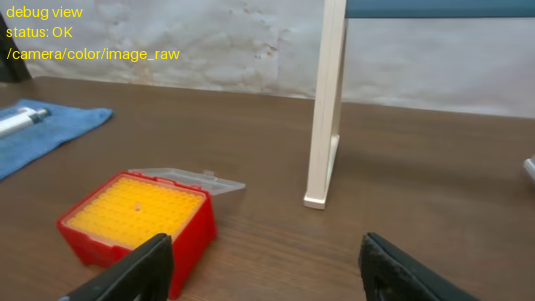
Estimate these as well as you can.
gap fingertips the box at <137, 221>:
199 millimetres
